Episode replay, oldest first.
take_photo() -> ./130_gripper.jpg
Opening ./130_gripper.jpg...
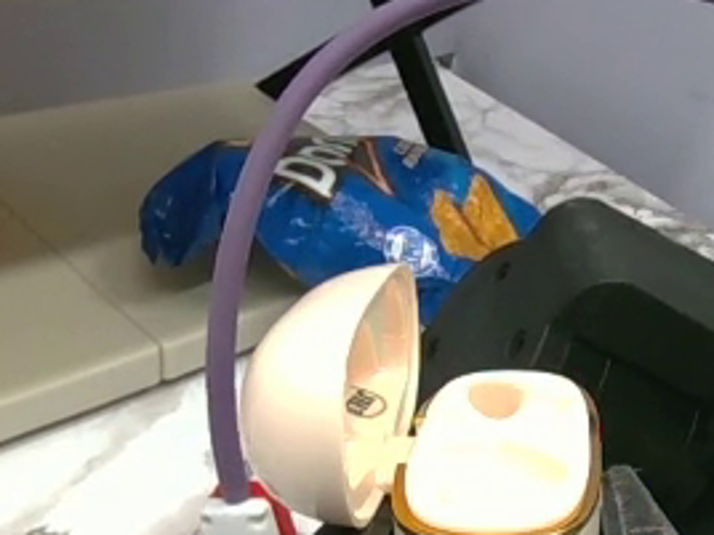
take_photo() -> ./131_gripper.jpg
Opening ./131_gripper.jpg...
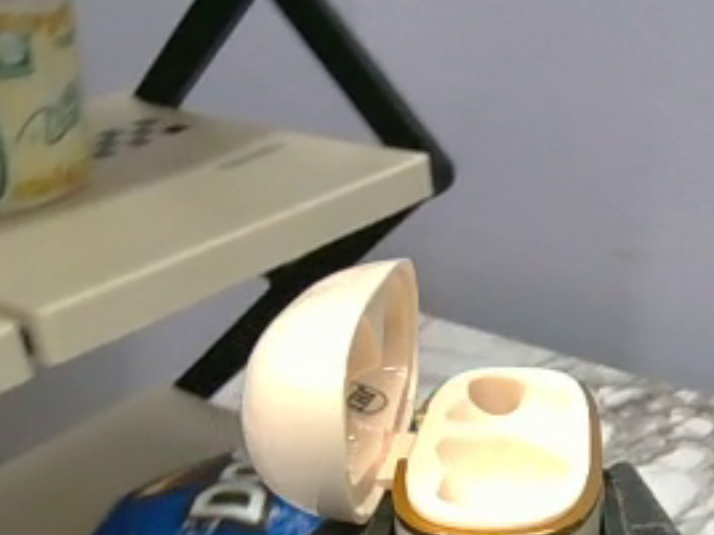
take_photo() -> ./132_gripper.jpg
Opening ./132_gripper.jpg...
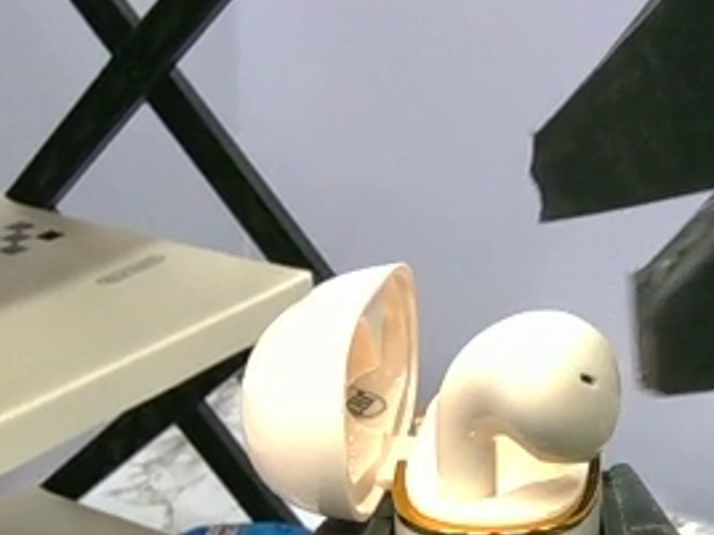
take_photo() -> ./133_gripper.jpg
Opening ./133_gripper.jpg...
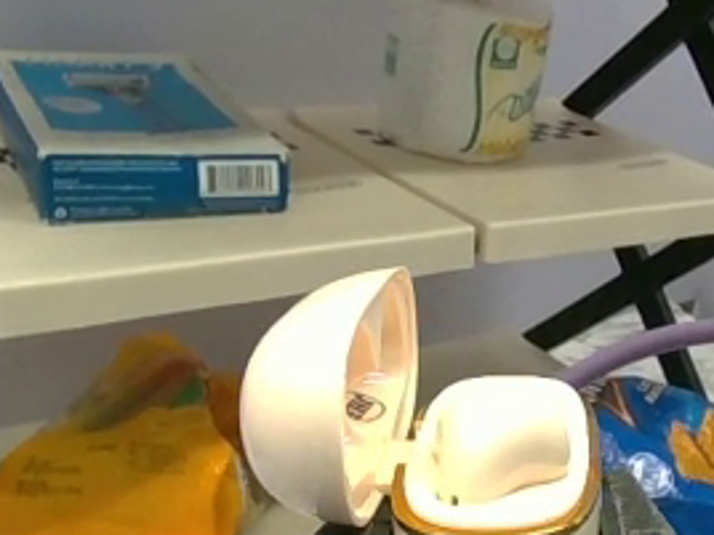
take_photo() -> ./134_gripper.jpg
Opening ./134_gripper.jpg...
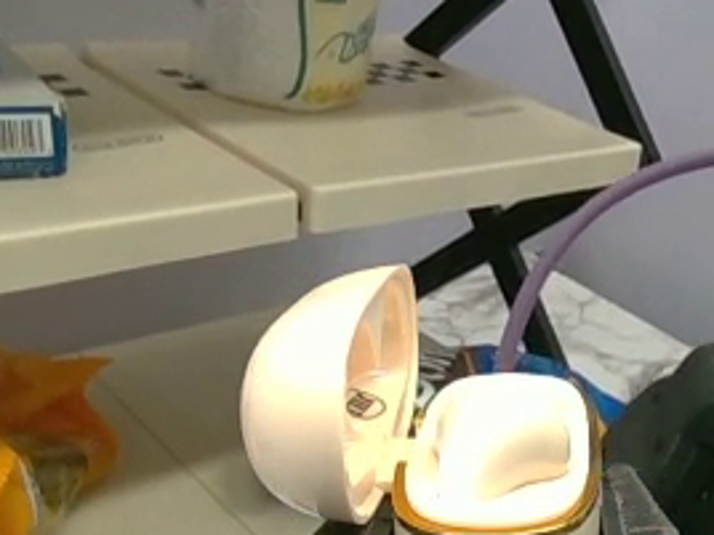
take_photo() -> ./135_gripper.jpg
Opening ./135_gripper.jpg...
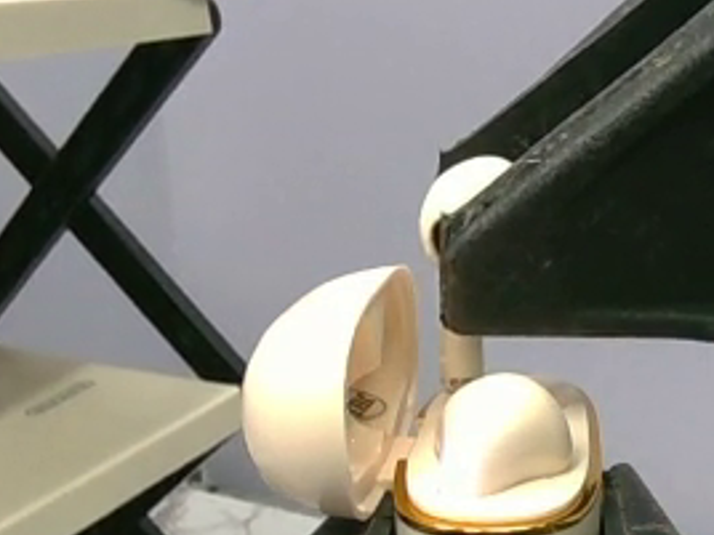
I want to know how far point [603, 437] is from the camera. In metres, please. 0.780
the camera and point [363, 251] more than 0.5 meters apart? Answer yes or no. Yes.
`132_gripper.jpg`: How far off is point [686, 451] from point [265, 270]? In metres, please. 0.390
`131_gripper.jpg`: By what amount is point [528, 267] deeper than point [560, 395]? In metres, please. 0.750
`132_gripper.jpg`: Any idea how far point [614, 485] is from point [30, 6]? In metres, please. 0.768
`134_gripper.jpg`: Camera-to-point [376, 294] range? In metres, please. 0.126
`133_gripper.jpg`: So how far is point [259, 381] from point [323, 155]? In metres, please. 0.543
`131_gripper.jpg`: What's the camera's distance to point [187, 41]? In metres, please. 0.645
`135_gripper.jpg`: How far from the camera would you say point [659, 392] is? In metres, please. 0.747
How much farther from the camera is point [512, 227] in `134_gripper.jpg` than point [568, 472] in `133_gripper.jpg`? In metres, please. 0.611
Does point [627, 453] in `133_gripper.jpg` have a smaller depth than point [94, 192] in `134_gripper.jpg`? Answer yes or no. No.
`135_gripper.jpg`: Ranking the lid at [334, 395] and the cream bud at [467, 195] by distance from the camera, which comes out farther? cream bud
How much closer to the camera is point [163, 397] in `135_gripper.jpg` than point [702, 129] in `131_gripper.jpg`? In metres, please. 0.168
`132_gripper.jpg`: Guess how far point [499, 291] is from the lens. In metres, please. 0.832
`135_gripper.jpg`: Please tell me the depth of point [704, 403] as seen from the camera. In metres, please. 0.731
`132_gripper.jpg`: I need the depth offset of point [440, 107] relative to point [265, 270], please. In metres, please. 0.246
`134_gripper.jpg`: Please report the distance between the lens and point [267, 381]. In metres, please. 0.109
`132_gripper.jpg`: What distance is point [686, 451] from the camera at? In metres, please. 0.775
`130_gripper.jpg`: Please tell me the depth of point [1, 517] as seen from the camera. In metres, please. 0.473
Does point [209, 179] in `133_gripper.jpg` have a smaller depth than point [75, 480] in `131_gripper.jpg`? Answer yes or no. Yes.
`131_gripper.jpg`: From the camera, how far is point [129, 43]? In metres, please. 0.759
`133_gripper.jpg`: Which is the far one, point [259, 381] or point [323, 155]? point [323, 155]
